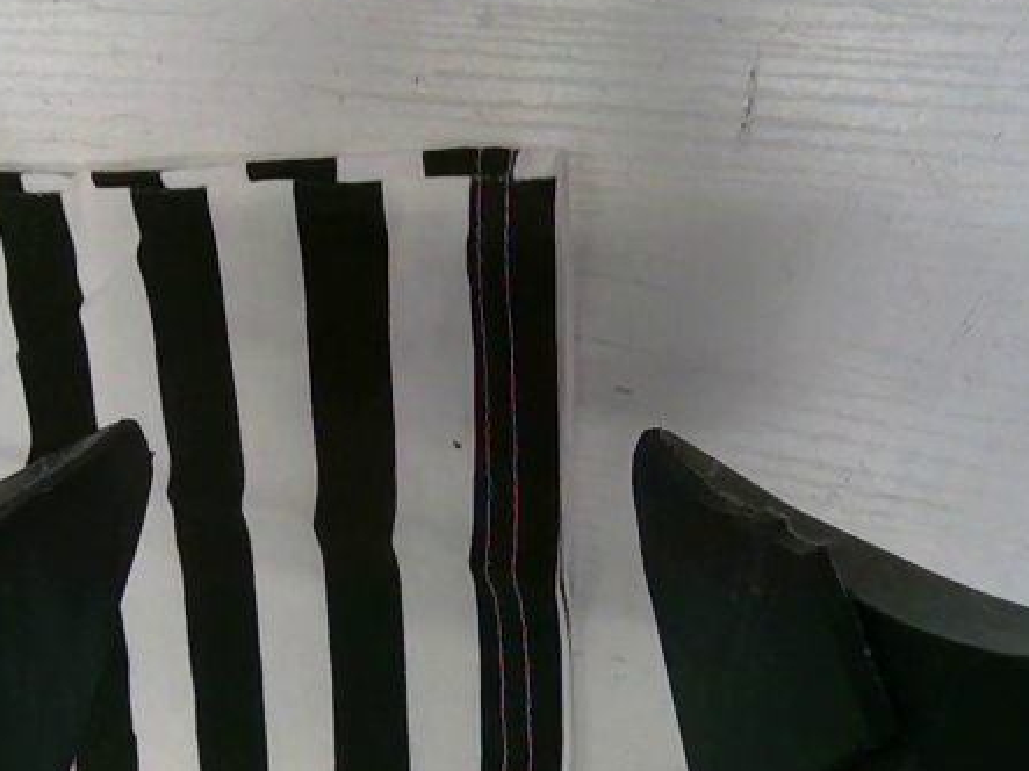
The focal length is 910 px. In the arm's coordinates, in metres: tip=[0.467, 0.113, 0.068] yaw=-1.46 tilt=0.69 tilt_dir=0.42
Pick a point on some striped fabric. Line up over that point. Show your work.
Striped fabric: pixel (335, 707)
Spot straight below the gripper: (454, 373)
Offset right in the picture: about -0.030 m
Offset up in the picture: about -0.091 m
Picture right, in the arm's axes = (cos(yaw), sin(yaw)) = (cos(-1.46), sin(-1.46)) = (0.111, -0.994)
Picture up, in the arm's axes = (-sin(yaw), cos(yaw)) = (0.994, 0.111)
Move = offset right * picture right + offset up * picture up = -0.030 * (0.111, -0.994) + (-0.091) * (0.994, 0.111) = (-0.094, 0.020) m
New position = tip + move = (0.467, 0.113) + (-0.094, 0.020) = (0.373, 0.133) m
Length of the move = sqrt((-0.094)^2 + 0.020^2) = 0.096 m
Already lined up (within 0.02 m)? 0.096 >= 0.02, so no
